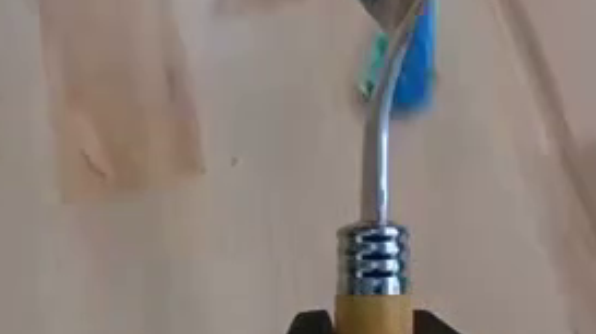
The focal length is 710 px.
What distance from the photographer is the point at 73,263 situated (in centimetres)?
20.1

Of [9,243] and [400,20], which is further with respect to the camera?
[9,243]

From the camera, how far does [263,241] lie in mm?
199

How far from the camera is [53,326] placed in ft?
0.638

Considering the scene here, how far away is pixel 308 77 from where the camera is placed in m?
0.216

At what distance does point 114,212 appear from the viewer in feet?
0.672

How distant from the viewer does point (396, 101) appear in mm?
210

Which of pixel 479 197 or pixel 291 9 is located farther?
pixel 291 9

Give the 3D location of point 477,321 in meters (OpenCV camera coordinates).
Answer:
(0.048, 0.042, 0.187)

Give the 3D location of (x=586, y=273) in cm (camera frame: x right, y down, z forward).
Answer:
(7.8, 2.9, 18.9)

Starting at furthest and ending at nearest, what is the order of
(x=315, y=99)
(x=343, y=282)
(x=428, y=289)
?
(x=315, y=99) > (x=428, y=289) > (x=343, y=282)

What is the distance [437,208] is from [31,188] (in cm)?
11.7

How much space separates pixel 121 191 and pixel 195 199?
0.022 meters

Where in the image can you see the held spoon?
[380, 101]

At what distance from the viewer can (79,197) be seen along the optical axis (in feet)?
0.679

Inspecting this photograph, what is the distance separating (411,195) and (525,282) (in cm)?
3.9

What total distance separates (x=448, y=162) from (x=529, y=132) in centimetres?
2.5

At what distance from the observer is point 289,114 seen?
0.212 meters
